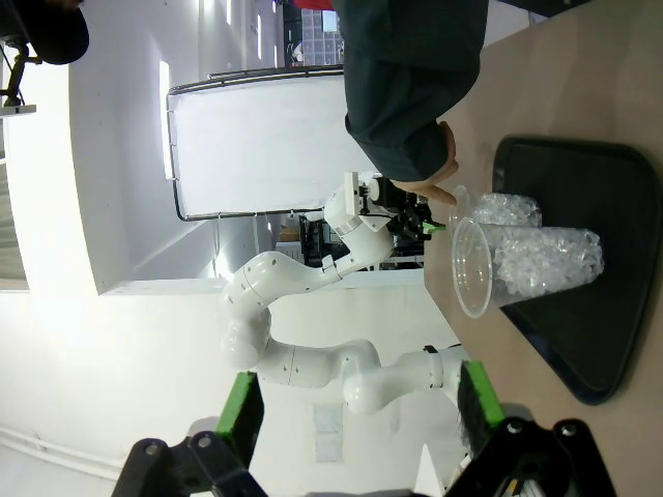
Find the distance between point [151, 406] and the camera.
around 88.4 inches

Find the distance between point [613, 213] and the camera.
around 11.2 inches

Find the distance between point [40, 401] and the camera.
around 88.5 inches

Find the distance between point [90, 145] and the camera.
around 78.9 inches

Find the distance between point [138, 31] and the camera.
around 93.9 inches

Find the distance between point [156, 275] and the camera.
around 118.1 inches

